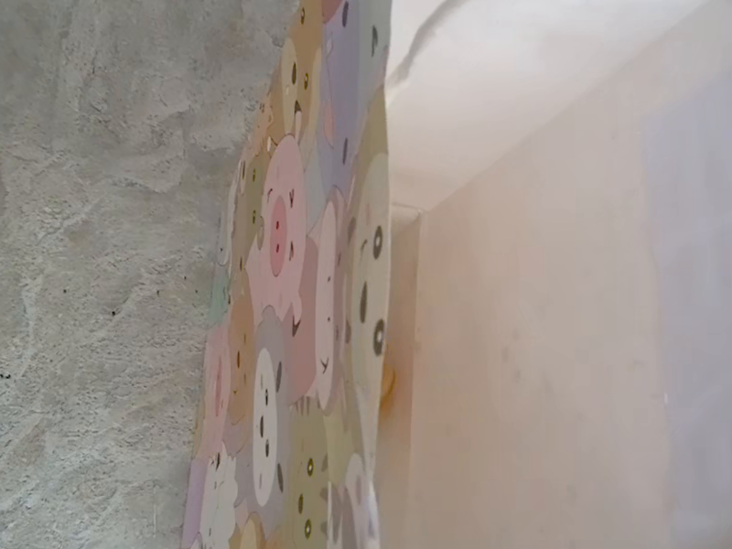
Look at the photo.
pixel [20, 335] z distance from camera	31 centimeters
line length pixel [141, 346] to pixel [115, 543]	9 centimeters
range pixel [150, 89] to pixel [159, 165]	5 centimeters
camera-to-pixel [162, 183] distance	36 centimeters
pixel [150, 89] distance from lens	37 centimeters
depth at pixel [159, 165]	36 centimeters
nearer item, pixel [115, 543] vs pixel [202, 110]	pixel [115, 543]
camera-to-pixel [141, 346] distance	34 centimeters
